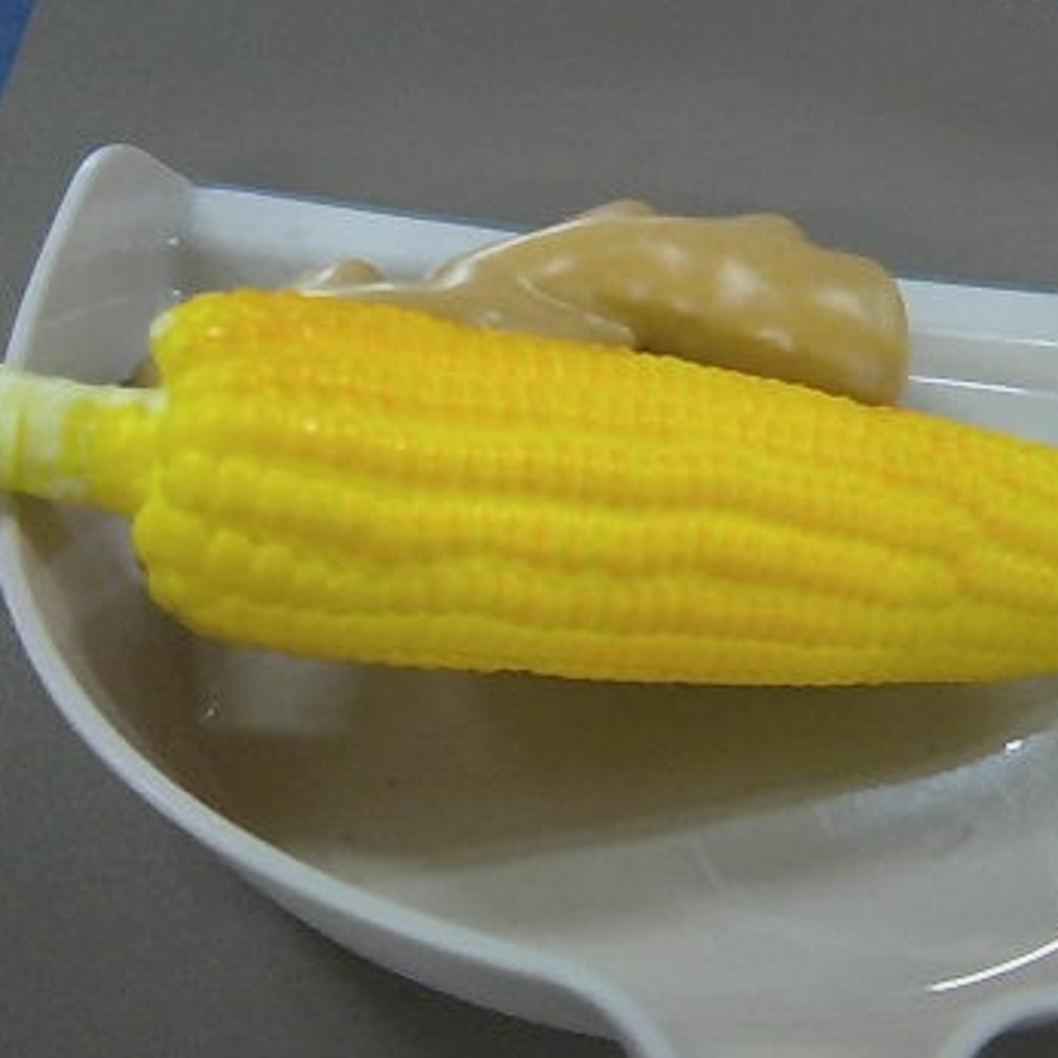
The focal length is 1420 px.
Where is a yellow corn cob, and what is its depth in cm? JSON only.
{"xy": [344, 478], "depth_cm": 18.1}
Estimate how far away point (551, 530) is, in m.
0.190
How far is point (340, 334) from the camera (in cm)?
19.0
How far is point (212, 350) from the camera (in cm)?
18.2
